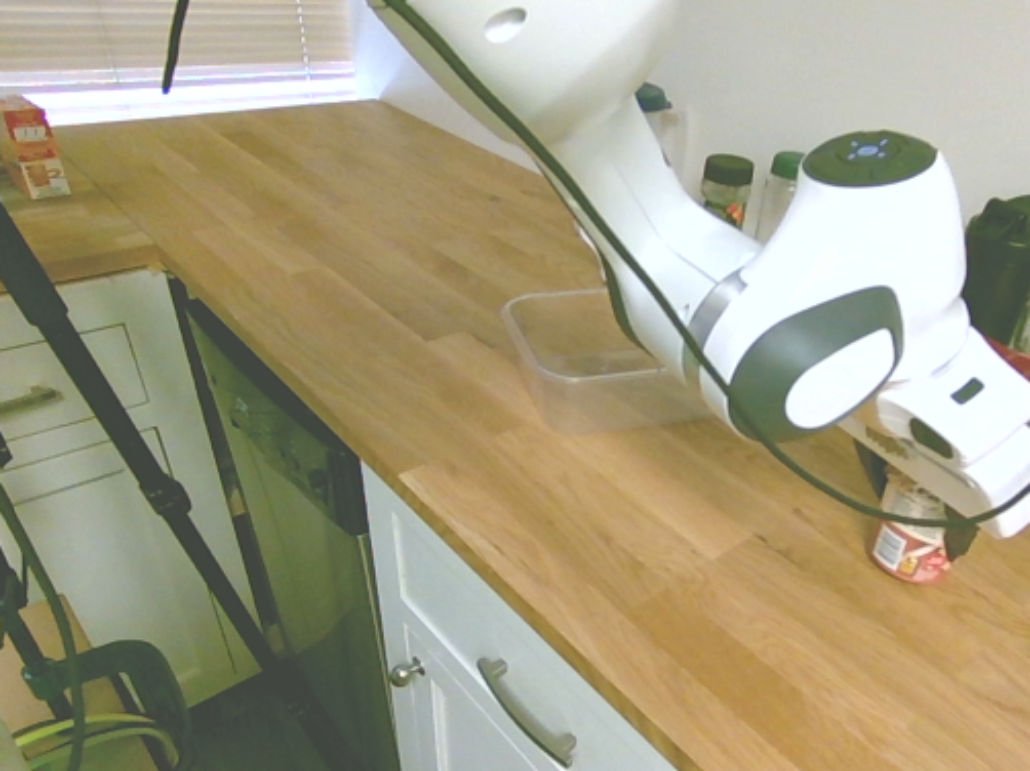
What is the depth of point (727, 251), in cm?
45.6
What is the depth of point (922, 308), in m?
0.439
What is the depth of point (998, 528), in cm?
50.6
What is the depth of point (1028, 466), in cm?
48.5
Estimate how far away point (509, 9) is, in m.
0.257
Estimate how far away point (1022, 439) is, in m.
0.483
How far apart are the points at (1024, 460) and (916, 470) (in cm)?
8.7
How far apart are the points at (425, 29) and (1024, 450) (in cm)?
39.7
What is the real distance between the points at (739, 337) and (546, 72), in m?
0.175
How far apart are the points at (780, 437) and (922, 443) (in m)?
0.111
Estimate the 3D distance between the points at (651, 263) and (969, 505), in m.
0.260
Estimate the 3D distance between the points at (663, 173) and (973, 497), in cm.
27.9
